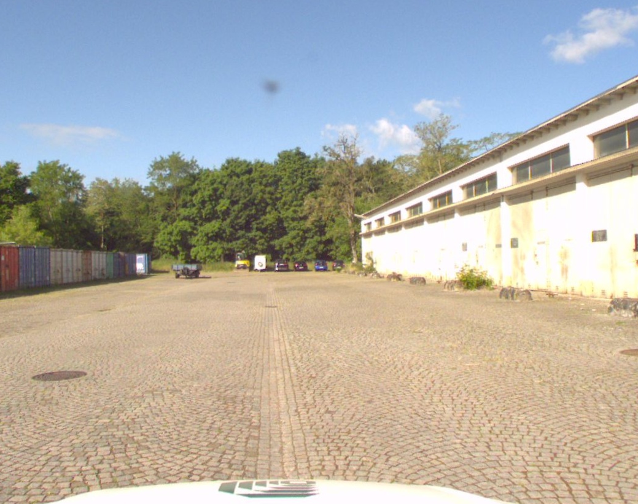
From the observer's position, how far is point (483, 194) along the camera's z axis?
2647 centimetres

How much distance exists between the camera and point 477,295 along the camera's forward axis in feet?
70.1

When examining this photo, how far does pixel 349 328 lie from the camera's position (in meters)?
13.0

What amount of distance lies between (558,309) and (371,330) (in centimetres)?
543

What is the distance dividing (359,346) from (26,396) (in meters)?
5.44

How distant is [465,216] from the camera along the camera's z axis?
3020 centimetres

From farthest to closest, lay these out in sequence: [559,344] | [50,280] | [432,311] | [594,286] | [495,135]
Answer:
1. [495,135]
2. [50,280]
3. [594,286]
4. [432,311]
5. [559,344]

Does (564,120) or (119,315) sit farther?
(564,120)

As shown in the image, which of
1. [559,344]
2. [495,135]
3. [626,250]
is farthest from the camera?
[495,135]

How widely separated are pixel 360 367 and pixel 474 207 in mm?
21897

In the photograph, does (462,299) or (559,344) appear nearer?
(559,344)

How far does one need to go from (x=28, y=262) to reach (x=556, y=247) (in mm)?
28434

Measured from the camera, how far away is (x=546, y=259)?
21.8 metres

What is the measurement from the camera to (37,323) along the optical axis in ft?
53.2

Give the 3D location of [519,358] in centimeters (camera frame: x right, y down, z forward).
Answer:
(273, 146, 862)

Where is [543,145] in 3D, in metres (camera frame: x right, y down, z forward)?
(7.56, -3.59, 21.38)

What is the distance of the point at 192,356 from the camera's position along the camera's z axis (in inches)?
378

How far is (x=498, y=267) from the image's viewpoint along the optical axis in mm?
26192

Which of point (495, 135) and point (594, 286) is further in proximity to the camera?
point (495, 135)

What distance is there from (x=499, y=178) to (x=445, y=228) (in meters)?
8.28

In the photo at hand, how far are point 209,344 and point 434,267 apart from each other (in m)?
26.4

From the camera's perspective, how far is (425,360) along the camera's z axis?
870 cm

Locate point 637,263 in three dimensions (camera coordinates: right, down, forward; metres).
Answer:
(8.29, 0.31, 16.71)
